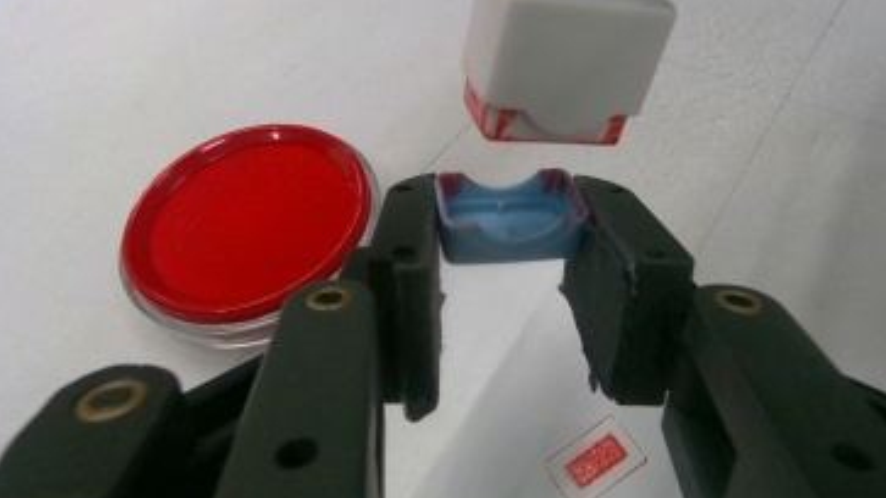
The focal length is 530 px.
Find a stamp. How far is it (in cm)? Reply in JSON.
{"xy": [599, 460], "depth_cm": 12.8}
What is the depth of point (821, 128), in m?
0.185
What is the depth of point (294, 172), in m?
0.173
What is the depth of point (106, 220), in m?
0.185
